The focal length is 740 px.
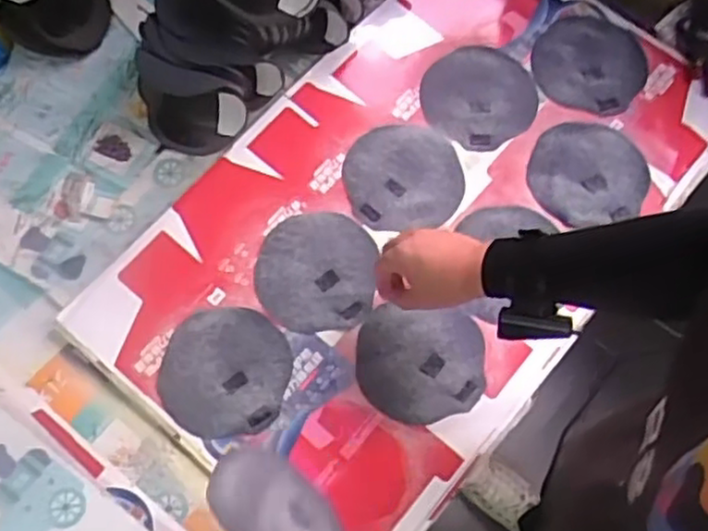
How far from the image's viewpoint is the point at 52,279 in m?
0.906

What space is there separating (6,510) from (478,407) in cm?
53.4

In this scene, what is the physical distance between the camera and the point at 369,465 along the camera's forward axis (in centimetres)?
82.1

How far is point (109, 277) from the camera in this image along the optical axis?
0.889m

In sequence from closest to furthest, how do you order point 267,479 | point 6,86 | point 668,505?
point 668,505, point 267,479, point 6,86

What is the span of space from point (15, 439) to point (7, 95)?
47.9 cm

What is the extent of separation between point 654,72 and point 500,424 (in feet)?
1.863

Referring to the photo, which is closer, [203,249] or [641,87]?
[203,249]

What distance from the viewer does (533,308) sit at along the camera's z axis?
0.715m

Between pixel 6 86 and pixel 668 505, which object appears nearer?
pixel 668 505

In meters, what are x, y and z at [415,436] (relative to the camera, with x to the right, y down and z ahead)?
(0.070, 0.193, 0.836)

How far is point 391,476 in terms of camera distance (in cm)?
82.0

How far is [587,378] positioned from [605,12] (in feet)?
2.665

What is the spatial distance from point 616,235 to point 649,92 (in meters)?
0.432

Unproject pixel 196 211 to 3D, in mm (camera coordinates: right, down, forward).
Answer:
(-198, -68, 925)

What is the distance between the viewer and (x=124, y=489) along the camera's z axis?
0.818 metres

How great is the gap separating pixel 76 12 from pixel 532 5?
0.678m

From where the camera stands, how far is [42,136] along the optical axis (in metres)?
0.989

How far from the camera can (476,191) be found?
0.956 metres

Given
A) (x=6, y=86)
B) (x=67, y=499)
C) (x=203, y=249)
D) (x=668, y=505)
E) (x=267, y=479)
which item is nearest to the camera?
(x=668, y=505)

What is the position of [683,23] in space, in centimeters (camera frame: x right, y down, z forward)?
(46.9, -34.4, 104.9)

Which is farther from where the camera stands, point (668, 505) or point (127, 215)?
point (127, 215)

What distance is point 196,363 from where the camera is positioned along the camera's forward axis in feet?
2.831
